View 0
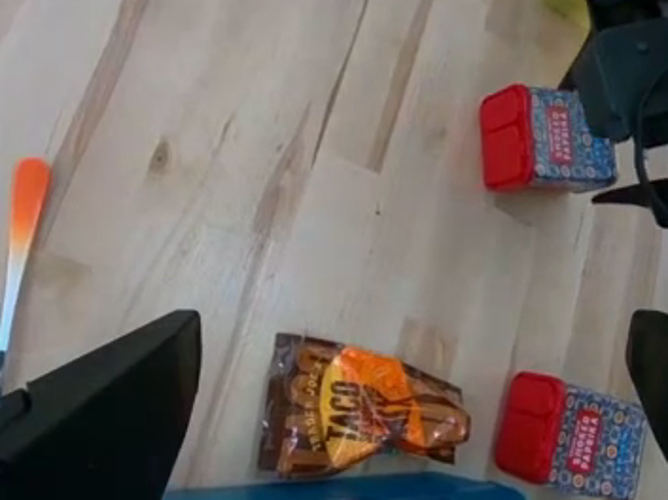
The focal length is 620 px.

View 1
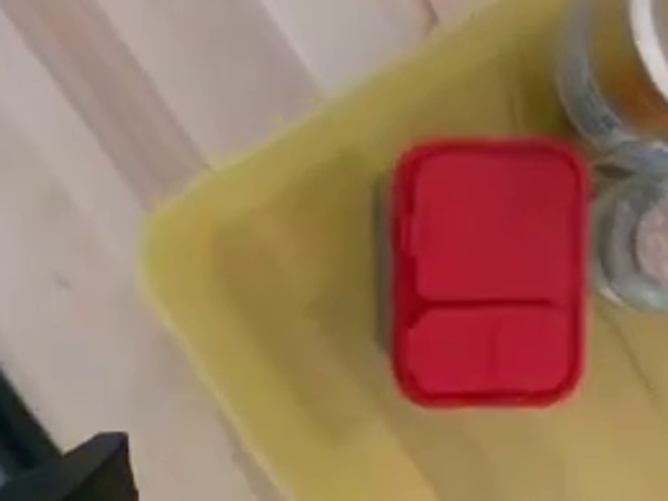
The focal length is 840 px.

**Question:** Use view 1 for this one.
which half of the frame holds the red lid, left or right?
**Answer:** Right

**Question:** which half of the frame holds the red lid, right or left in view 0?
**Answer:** Right

